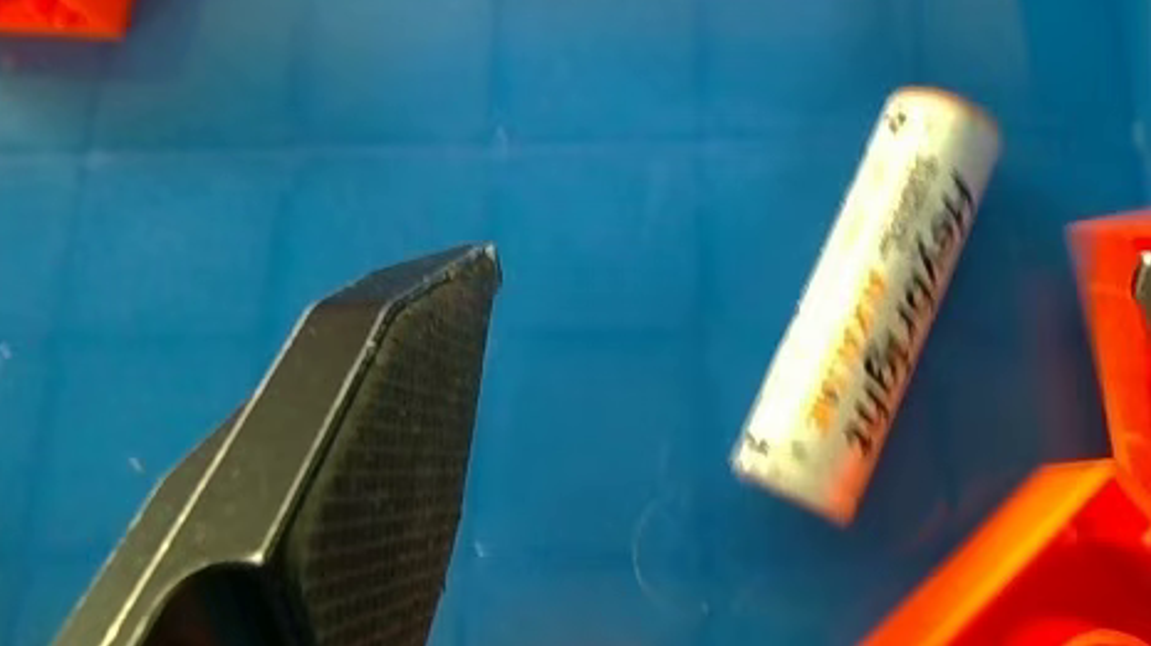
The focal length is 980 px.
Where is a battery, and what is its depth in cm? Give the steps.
Location: (847, 350)
Edges: (788, 497), (956, 97)
Size in pixels = √((956 − 788)² + (497 − 97)²) = 434 px
True size ≈ 6.3 cm
Depth = focal length × true size / size in pixels = 980 × 6.3 / 434 = 14.2 cm
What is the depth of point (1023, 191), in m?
0.156
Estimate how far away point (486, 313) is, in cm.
10.2
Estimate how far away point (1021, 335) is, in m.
0.149
